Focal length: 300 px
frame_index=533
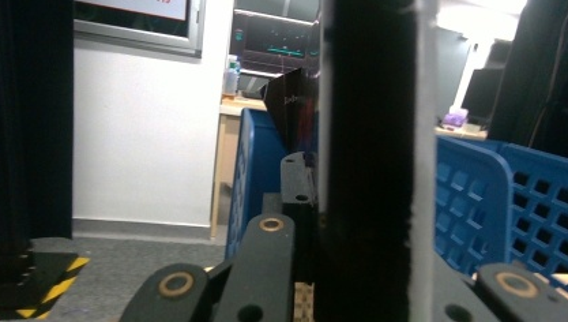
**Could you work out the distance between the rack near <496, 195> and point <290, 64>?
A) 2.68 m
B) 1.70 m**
B) 1.70 m

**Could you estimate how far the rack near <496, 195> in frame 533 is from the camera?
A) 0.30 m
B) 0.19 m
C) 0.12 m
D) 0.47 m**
B) 0.19 m

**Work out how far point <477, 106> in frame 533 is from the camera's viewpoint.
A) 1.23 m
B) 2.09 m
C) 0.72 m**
B) 2.09 m

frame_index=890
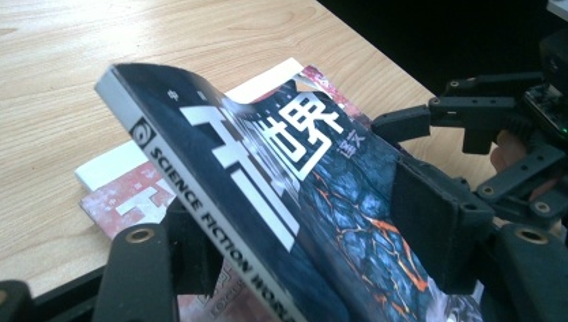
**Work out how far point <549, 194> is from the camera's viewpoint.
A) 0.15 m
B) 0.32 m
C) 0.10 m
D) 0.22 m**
A) 0.15 m

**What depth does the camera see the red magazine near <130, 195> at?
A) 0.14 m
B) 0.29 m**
A) 0.14 m

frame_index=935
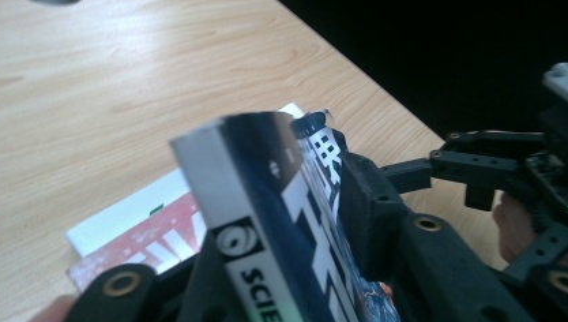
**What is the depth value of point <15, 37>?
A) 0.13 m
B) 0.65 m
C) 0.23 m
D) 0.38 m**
C) 0.23 m

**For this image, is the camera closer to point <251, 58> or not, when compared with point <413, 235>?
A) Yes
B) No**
B) No

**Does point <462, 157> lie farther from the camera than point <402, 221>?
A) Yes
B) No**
A) Yes

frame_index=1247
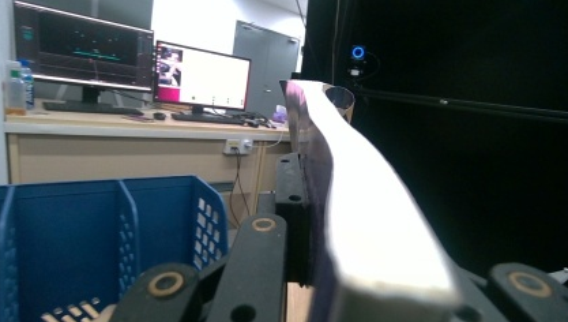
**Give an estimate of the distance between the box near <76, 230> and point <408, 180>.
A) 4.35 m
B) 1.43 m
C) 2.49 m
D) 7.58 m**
B) 1.43 m

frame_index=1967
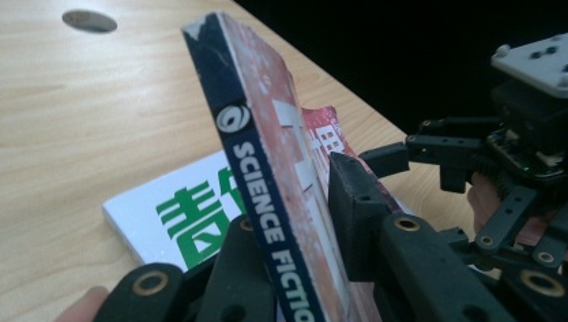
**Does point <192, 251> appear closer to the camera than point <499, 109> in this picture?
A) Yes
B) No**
A) Yes

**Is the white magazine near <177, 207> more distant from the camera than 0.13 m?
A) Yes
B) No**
A) Yes

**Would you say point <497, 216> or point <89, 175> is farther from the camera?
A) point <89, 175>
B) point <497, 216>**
A) point <89, 175>

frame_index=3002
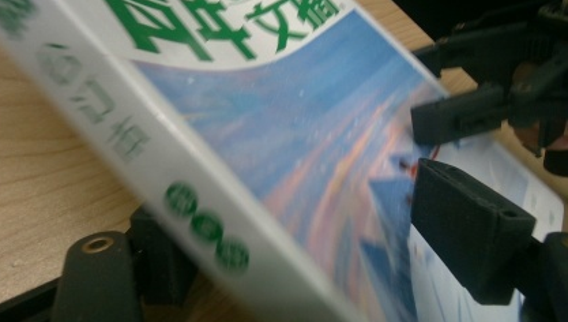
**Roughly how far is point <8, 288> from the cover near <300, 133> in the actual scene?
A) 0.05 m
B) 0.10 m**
B) 0.10 m

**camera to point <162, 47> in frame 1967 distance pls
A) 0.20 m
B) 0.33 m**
B) 0.33 m

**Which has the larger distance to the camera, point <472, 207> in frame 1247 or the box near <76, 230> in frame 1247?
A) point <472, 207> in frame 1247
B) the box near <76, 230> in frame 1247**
A) point <472, 207> in frame 1247

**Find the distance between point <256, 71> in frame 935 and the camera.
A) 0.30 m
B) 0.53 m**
A) 0.30 m

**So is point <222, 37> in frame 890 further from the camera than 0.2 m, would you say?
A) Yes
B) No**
A) Yes

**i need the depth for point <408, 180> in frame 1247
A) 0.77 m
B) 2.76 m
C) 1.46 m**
C) 1.46 m

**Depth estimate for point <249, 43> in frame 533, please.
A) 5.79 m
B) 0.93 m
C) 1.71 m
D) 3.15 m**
C) 1.71 m

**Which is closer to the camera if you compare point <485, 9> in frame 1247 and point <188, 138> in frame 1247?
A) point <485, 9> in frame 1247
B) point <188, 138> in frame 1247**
A) point <485, 9> in frame 1247

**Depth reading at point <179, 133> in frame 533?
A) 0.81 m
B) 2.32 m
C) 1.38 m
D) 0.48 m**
C) 1.38 m

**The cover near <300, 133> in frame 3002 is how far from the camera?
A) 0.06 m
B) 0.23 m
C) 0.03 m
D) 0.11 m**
D) 0.11 m

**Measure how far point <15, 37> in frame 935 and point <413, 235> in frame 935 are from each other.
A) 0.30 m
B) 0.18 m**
A) 0.30 m

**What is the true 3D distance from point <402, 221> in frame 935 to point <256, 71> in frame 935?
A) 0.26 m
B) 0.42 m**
A) 0.26 m

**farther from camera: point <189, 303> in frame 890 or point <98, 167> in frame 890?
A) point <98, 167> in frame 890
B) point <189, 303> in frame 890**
A) point <98, 167> in frame 890

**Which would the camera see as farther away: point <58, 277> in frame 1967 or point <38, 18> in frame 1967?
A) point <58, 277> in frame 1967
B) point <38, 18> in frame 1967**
B) point <38, 18> in frame 1967

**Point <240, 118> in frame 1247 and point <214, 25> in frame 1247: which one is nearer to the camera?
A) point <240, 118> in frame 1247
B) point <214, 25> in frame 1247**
A) point <240, 118> in frame 1247

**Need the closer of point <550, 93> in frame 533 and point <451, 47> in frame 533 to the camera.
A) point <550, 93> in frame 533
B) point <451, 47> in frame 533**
A) point <550, 93> in frame 533

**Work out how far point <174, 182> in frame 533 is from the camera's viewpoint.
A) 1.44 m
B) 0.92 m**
A) 1.44 m

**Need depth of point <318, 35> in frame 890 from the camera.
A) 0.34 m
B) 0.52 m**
A) 0.34 m

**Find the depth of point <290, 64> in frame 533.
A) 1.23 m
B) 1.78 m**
B) 1.78 m

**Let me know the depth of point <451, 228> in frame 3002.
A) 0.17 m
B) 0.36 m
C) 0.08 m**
C) 0.08 m

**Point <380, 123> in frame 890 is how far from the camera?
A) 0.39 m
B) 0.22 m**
B) 0.22 m

